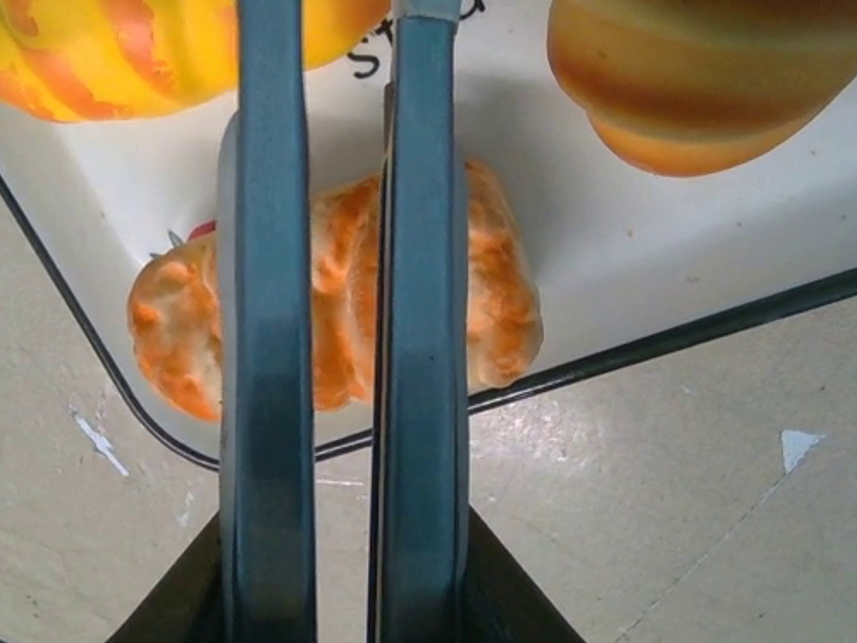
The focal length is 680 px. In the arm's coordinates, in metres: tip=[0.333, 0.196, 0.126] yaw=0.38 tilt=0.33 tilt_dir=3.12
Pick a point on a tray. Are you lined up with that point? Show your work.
Tray: pixel (646, 258)
Going straight down, the gripper lands at: (346, 535)
Offset right in the picture ≈ 0.048 m
Offset up in the picture ≈ 0.011 m
Picture right, in the arm's axes = (cos(yaw), sin(yaw)) = (cos(0.38), sin(0.38)) = (0.929, 0.371)
Picture up, in the arm's axes = (-sin(yaw), cos(yaw)) = (-0.371, 0.929)
Move = offset right × picture right + offset up × picture up = 0.048 × (0.929, 0.371) + 0.011 × (-0.371, 0.929) = (0.041, 0.028) m
Goal = tip + move = (0.333, 0.196) + (0.041, 0.028) = (0.374, 0.224) m
Length of the move = √(0.041² + 0.028²) = 0.050 m
Lined up (within 0.02 m)? 0.050 ≥ 0.02, so no
